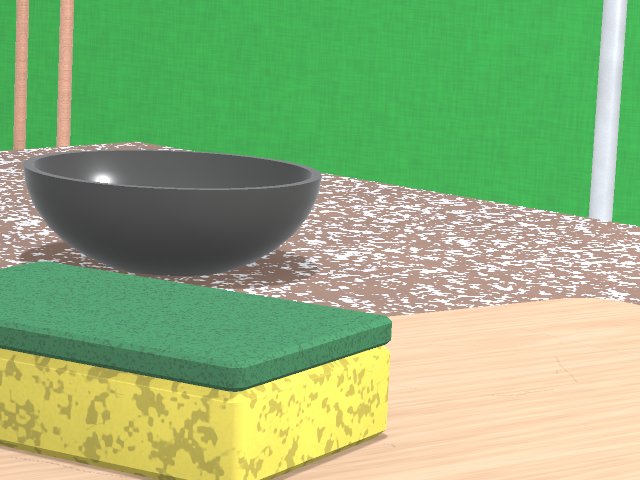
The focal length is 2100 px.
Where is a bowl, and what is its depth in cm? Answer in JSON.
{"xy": [167, 214], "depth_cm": 62.4}
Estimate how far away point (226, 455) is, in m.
0.413
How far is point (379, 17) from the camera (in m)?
3.340
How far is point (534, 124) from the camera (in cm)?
324.9
